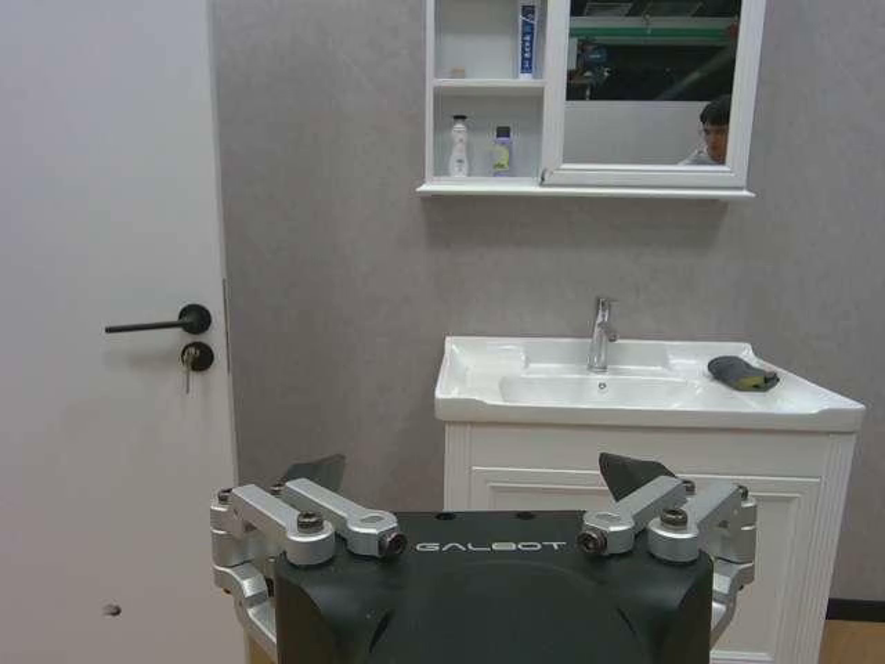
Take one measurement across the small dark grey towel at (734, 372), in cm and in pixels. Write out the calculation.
True size ≈ 15.0 cm
Endpoints: (710, 362), (772, 388)
Size in the image = sqrt((772 - 710)^2 + (388 - 362)^2) = 67 px
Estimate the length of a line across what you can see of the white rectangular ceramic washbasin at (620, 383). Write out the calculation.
True size ≈ 80.6 cm
Endpoints: (437, 378), (827, 389)
Size in the image = sqrt((827 - 437)^2 + (389 - 378)^2) = 390 px
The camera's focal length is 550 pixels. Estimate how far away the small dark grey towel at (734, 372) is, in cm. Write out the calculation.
Distance = focal length * true size / size in the image = 550 * 15.0 / 67 = 123.1 cm
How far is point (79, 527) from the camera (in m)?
0.981
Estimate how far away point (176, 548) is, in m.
1.002
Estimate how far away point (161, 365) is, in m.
0.936
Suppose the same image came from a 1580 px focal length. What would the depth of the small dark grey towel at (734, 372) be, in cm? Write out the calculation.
Distance = focal length * true size / size in the image = 1580 * 15.0 / 67 = 353.7 cm
